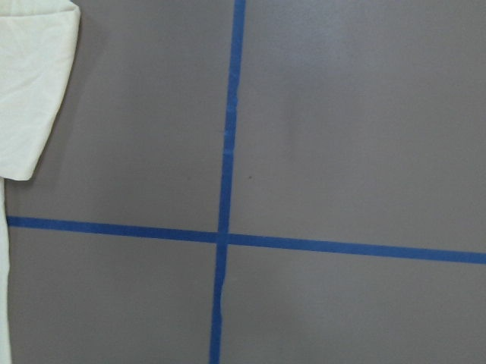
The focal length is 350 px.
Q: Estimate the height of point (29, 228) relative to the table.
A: Approx. 0 mm
